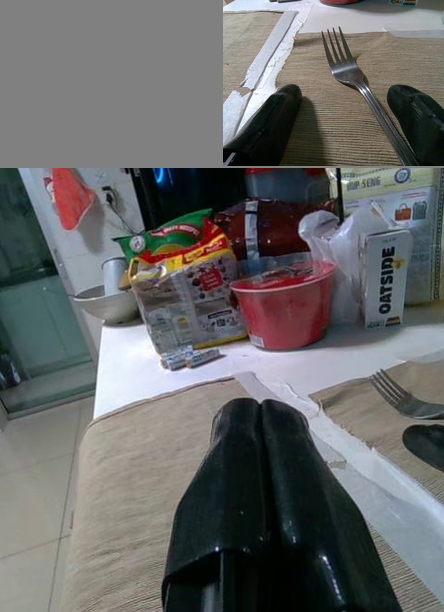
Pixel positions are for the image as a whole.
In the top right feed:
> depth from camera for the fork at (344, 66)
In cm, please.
13.5cm or so.
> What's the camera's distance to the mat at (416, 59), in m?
I'd say 0.137m.
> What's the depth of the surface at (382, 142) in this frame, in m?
It's 0.085m away.
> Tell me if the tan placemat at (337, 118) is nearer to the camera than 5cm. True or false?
False.
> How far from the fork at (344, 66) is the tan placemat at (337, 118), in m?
They're about 0.056m apart.
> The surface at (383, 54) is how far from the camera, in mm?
Its depth is about 145mm.
